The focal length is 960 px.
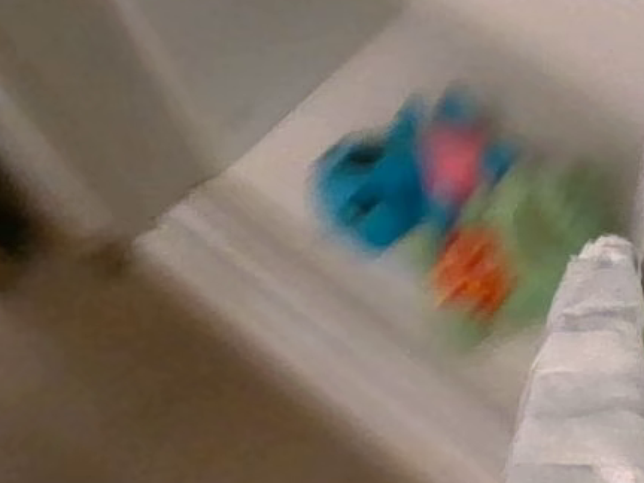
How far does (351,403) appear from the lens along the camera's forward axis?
2.990ft

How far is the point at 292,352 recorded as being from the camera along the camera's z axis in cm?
94.9

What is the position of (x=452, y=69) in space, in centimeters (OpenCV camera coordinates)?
(14.5, -18.8, 106.0)

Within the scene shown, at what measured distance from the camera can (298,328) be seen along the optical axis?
95.7 cm

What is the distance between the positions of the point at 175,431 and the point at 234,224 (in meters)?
0.217

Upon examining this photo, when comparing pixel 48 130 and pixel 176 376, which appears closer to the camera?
pixel 48 130

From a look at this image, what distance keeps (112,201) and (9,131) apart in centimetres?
10.9

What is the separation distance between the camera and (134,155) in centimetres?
98.2

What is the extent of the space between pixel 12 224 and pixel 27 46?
13.89 inches

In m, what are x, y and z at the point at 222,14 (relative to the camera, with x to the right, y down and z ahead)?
(-0.083, -0.204, 0.928)

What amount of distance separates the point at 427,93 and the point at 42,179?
39.2 centimetres

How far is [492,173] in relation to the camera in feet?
2.966

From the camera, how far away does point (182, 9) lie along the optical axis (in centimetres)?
89.2

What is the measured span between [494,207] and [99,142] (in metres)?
0.364

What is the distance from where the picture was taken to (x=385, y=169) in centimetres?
90.2

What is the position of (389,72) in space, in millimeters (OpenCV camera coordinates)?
(78, -184, 1075)

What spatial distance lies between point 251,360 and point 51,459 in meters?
0.214

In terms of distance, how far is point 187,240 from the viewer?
103.1 centimetres

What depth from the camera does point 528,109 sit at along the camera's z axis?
100.7cm
